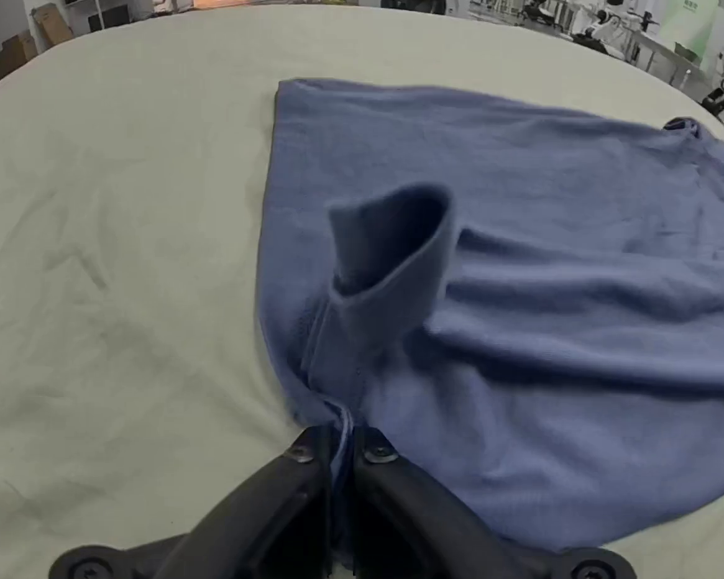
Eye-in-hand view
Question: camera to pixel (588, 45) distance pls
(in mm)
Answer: Close to 3128 mm.

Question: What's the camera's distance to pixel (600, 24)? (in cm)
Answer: 298.3 cm.

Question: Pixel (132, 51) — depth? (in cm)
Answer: Pixel (132, 51) sits about 38.0 cm away.

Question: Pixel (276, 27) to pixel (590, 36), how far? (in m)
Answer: I'd say 4.959 m.

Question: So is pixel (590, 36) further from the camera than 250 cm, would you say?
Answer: Yes.

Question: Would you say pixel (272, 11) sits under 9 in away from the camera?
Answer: No.

